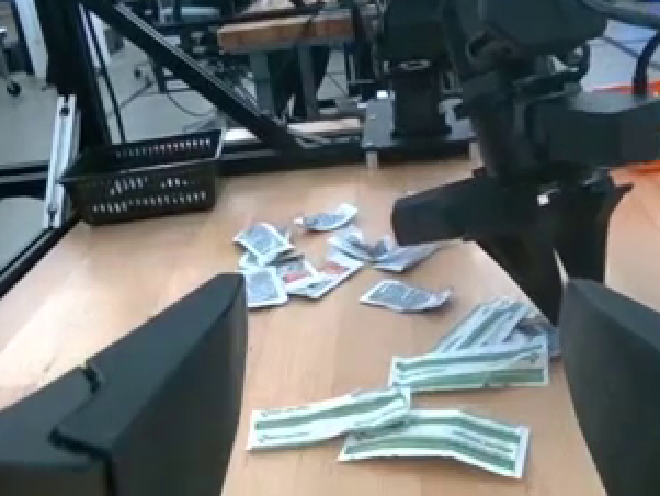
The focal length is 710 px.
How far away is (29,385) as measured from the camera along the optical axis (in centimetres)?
44.7

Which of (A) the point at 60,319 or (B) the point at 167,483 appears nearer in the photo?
(B) the point at 167,483

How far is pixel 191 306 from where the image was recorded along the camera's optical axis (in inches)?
3.71

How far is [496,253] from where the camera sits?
1.282 ft

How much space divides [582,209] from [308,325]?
0.632 ft

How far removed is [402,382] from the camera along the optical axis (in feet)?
1.302

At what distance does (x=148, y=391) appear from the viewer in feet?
0.232

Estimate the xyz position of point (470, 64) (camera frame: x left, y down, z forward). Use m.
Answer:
(-0.073, -0.095, 0.365)

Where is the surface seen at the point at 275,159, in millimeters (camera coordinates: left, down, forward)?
(60, -98, 778)

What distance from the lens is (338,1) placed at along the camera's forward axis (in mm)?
1988

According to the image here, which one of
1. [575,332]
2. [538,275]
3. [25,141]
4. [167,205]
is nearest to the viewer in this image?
[575,332]

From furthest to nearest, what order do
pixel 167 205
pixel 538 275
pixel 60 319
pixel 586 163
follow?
pixel 167 205, pixel 60 319, pixel 538 275, pixel 586 163

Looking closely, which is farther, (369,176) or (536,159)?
(369,176)

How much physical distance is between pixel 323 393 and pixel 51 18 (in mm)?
528

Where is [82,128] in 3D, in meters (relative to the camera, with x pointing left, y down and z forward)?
(0.266, -0.129, 0.762)

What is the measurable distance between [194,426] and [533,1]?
11.72 inches

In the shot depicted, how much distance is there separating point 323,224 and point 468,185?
0.256m

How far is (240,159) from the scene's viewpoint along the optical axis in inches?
30.49

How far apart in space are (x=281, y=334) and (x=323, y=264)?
0.329 ft

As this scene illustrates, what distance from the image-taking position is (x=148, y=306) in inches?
20.75

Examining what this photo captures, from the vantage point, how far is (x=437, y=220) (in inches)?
15.17

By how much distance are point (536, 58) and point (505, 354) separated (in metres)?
0.163
